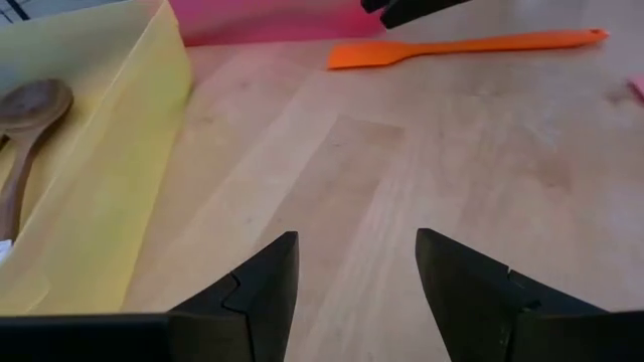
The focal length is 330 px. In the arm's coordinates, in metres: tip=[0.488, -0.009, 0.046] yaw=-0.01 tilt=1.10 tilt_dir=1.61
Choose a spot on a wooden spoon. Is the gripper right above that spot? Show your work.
Wooden spoon: at (24, 120)
Where the gripper would land: (359, 302)
Offset right in the image ≈ -0.263 m
Offset up in the image ≈ 0.157 m
Image right, in the arm's axes = (cos(yaw), sin(yaw)) = (cos(-0.01), sin(-0.01)) = (1.000, -0.010)
Image up, in the arm's axes = (-sin(yaw), cos(yaw)) = (0.010, 1.000)
Move = offset right × image right + offset up × image up = -0.263 × (1.000, -0.010) + 0.157 × (0.010, 1.000) = (-0.261, 0.160) m
New position = tip + move = (0.488, -0.009) + (-0.261, 0.160) = (0.227, 0.151) m
Length of the move = √((-0.261)² + 0.160²) = 0.306 m
Lined up (within 0.02 m)? 0.306 ≥ 0.02, so no
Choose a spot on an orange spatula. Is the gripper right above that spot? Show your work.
Orange spatula: at (463, 47)
Where the gripper would land: (359, 302)
Offset right in the image ≈ 0.097 m
Offset up in the image ≈ 0.195 m
Image right, in the arm's axes = (cos(yaw), sin(yaw)) = (cos(-0.01), sin(-0.01)) = (1.000, -0.010)
Image up, in the arm's axes = (-sin(yaw), cos(yaw)) = (0.010, 1.000)
Move = offset right × image right + offset up × image up = 0.097 × (1.000, -0.010) + 0.195 × (0.010, 1.000) = (0.099, 0.194) m
New position = tip + move = (0.488, -0.009) + (0.099, 0.194) = (0.587, 0.185) m
Length of the move = √(0.099² + 0.194²) = 0.218 m
Lined up (within 0.02 m)? 0.218 ≥ 0.02, so no
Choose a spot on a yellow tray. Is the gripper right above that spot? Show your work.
Yellow tray: at (111, 191)
Where the gripper would land: (359, 302)
Offset right in the image ≈ -0.122 m
Offset up in the image ≈ 0.049 m
Image right, in the arm's axes = (cos(yaw), sin(yaw)) = (cos(-0.01), sin(-0.01)) = (1.000, -0.010)
Image up, in the arm's axes = (-sin(yaw), cos(yaw)) = (0.010, 1.000)
Move = offset right × image right + offset up × image up = -0.122 × (1.000, -0.010) + 0.049 × (0.010, 1.000) = (-0.122, 0.050) m
New position = tip + move = (0.488, -0.009) + (-0.122, 0.050) = (0.366, 0.041) m
Length of the move = √((-0.122)² + 0.050²) = 0.132 m
Lined up (within 0.02 m)? 0.132 ≥ 0.02, so no
